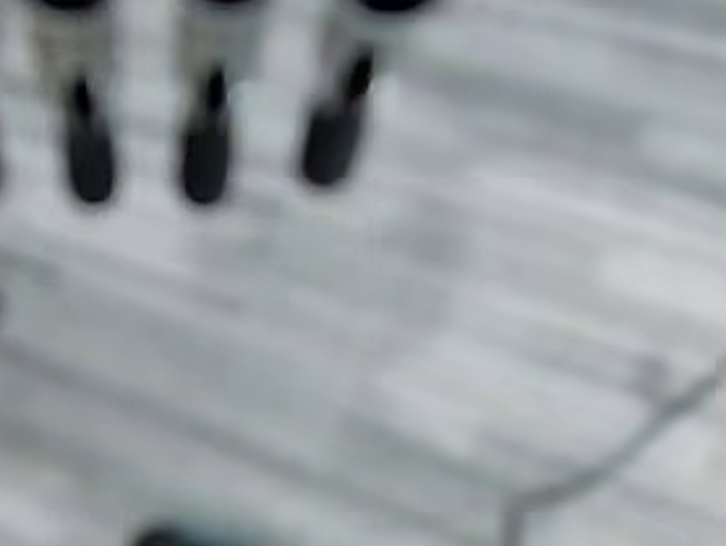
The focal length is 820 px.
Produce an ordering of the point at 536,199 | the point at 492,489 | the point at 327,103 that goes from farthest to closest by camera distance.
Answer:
the point at 536,199 > the point at 492,489 > the point at 327,103

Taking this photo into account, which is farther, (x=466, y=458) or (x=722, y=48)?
(x=722, y=48)

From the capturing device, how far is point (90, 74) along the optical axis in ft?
0.534

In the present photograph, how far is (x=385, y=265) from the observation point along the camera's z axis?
654 millimetres

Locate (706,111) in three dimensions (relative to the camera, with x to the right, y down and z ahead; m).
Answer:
(0.249, -0.118, 0.714)

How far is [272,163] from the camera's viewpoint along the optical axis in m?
0.683

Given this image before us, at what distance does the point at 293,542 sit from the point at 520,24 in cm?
45.4

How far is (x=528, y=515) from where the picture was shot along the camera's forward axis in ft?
1.944

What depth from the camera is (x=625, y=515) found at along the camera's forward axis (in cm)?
59.7

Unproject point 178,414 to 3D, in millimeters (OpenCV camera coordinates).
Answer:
(-136, 106, 601)

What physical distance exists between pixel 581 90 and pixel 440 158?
0.120m

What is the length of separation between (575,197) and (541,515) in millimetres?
241

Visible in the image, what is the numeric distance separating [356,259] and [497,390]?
14.1cm

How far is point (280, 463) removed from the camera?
593 millimetres

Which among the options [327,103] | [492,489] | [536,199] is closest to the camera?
[327,103]

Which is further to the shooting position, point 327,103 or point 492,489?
point 492,489

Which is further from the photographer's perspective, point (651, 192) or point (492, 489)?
point (651, 192)

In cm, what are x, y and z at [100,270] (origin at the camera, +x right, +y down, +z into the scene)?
(-20.9, -0.4, 64.0)

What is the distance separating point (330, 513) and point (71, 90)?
1.540 ft

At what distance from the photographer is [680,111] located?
28.10 inches

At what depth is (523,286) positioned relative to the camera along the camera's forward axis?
2.148 ft

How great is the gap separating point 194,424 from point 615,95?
0.413 m

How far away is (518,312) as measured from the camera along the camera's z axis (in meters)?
0.646
